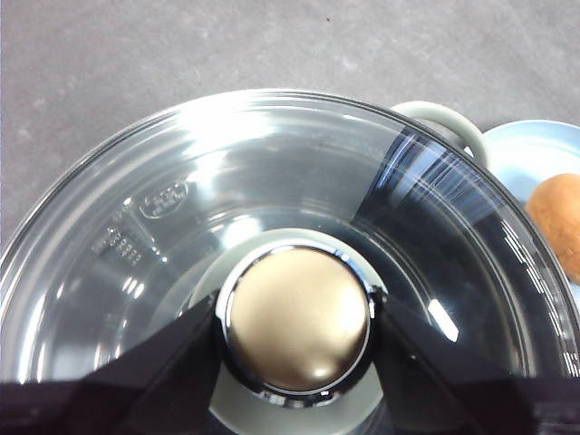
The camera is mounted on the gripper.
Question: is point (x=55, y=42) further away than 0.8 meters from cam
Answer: Nope

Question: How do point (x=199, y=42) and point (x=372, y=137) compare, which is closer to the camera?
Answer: Point (x=372, y=137)

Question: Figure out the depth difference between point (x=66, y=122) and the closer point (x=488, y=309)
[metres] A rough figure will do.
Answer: 0.15 meters

